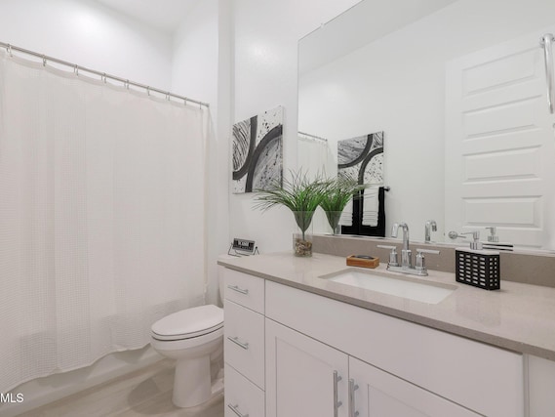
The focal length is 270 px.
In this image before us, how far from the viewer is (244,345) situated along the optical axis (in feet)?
3.76

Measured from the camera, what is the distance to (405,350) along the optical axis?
2.27 ft

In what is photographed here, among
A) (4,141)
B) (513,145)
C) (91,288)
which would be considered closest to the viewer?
(513,145)

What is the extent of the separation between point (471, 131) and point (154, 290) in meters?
1.98

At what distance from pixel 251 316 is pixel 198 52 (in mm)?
2242

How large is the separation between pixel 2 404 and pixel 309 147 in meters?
2.18

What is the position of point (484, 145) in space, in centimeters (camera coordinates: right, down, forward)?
(77, -23, 106)

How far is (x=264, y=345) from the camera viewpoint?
106 cm

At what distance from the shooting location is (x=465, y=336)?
60cm

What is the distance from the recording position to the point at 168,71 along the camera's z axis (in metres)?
2.72

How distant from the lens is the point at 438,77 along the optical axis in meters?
1.19

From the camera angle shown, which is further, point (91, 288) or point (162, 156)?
point (162, 156)

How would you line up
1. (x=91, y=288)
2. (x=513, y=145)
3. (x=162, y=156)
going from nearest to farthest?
1. (x=513, y=145)
2. (x=91, y=288)
3. (x=162, y=156)

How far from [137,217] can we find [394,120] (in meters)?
1.65

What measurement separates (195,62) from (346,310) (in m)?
2.41

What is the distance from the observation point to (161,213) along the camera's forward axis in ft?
6.33

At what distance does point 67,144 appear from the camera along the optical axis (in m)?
1.55

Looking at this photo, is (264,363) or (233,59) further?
(233,59)

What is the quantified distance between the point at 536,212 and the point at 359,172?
0.68m

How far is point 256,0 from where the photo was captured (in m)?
1.96

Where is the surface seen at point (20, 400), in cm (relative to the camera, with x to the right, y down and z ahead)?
(-141, 105, 144)

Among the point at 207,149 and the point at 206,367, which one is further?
the point at 207,149

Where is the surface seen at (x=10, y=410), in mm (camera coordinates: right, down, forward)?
(-1440, 1086, 1405)
